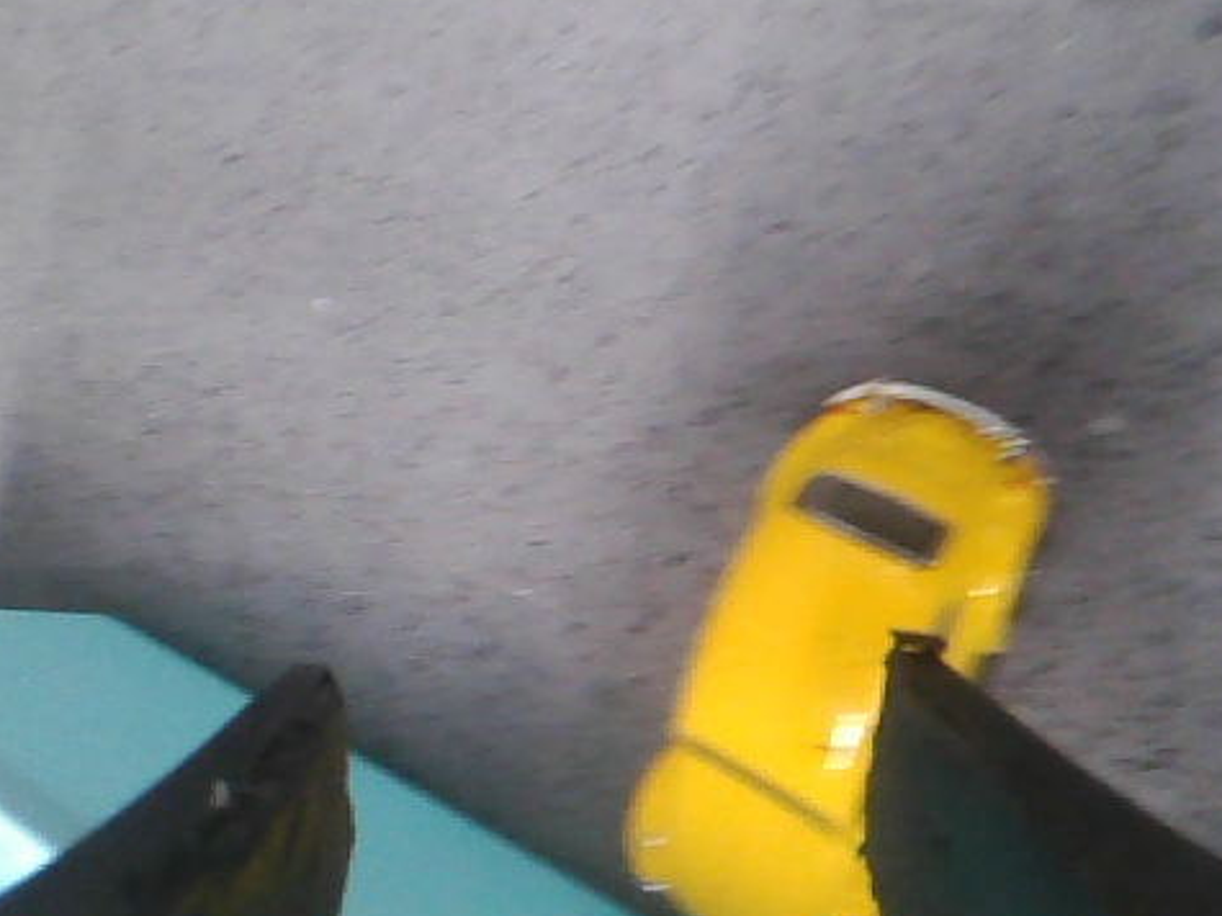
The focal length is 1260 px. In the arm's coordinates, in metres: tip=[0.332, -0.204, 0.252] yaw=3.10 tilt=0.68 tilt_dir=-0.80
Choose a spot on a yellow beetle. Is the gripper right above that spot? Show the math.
Yellow beetle: pixel (899, 515)
Spot straight below the gripper: (938, 703)
Gap right in the picture ≈ 0.000 m
Gap up in the picture ≈ 0.033 m
Picture right, in the arm's axes = (cos(yaw), sin(yaw)) = (cos(3.10), sin(3.10)) = (-0.999, 0.042)
Picture up, in the arm's axes = (-sin(yaw), cos(yaw)) = (-0.042, -0.999)
Move = gap right × picture right + gap up × picture up = 0.000 × (-0.999, 0.042) + 0.033 × (-0.042, -0.999) = (-0.001, -0.033) m
New position = tip + move = (0.332, -0.204) + (-0.001, -0.033) = (0.331, -0.237) m
Distance to move = √((-0.001)² + (-0.033)²) = 0.033 m
Lined up (within 0.02 m)? 0.033 ≥ 0.02, so no
